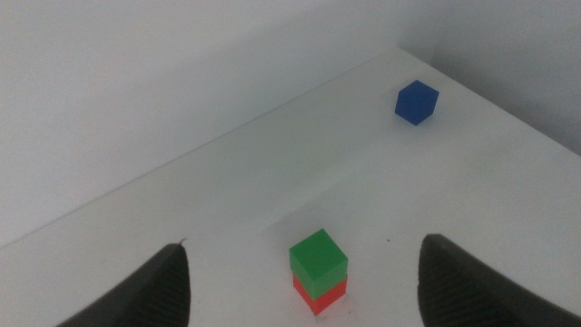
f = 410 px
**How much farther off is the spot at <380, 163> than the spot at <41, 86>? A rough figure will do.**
20 centimeters

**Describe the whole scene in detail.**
A green cube sits on top of a red one on a plain pale surface, between two dark, blurry gripper fingers at the bottom of the view. A blue cube stands alone farther back, near the corner where two plain grey walls meet. A couple of tiny dark marks are visible on the surface near the stack.

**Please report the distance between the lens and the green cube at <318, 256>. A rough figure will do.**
48 centimeters

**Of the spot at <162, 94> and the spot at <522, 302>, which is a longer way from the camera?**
The spot at <162, 94>

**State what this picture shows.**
A gripper's view of a pale surface with a green block stacked on a red block and a separate blue block near the back corner.

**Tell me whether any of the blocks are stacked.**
Yes, two of them are.

